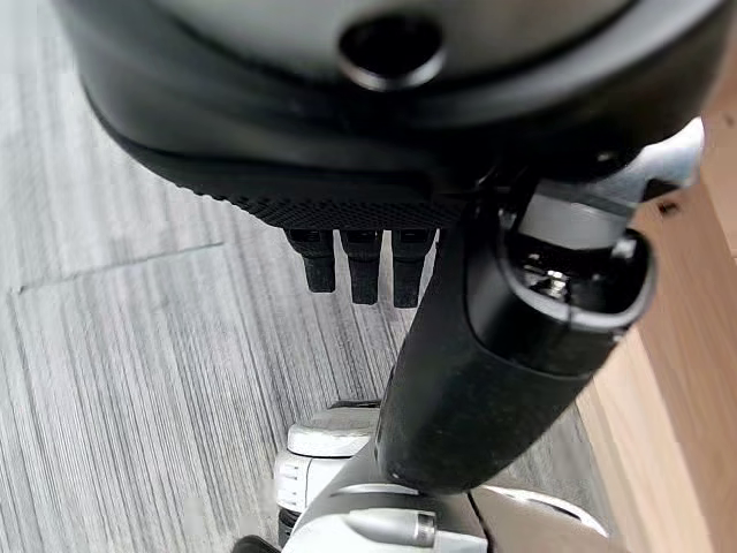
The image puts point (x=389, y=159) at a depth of 4.9 centimeters.
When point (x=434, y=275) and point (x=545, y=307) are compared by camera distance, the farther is point (x=434, y=275).
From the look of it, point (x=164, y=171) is 5.6 centimeters from the camera.
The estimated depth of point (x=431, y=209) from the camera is 6.4 centimeters.
